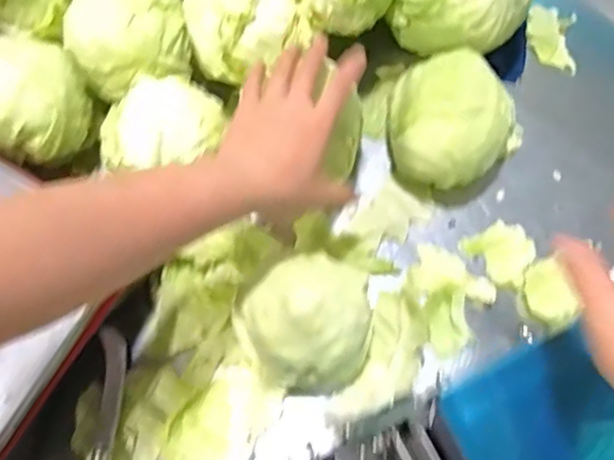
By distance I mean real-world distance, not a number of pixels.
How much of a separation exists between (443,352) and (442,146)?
0.618 feet

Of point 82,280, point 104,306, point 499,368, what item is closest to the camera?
point 82,280

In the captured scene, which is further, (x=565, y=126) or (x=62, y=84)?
(x=565, y=126)

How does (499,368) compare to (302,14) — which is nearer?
(499,368)

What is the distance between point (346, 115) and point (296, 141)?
0.267 ft

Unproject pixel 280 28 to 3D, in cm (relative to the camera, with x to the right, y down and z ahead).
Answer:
(-2.4, -17.9, 54.7)

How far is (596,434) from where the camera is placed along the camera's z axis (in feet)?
1.410

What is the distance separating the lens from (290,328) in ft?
1.510

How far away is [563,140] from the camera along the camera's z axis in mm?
612

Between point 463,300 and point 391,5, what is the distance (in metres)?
0.277

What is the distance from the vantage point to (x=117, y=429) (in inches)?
19.87

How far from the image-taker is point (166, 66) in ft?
1.814

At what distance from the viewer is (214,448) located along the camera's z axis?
1.636 ft

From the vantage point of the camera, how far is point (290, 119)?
17.81 inches

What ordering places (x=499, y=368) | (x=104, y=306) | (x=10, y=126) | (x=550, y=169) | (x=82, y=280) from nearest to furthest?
1. (x=82, y=280)
2. (x=499, y=368)
3. (x=104, y=306)
4. (x=10, y=126)
5. (x=550, y=169)

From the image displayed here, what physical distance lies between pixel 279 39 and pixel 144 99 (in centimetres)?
13.4

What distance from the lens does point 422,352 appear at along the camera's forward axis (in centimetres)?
51.3

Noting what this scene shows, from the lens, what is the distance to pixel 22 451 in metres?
0.489

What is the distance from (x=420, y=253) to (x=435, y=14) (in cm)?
21.4

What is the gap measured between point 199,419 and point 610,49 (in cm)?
55.7

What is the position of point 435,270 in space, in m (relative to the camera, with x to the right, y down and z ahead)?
(0.123, 0.041, 0.560)

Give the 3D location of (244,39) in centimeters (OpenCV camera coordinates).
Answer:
(-5.6, -16.7, 53.9)

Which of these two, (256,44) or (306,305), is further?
(256,44)
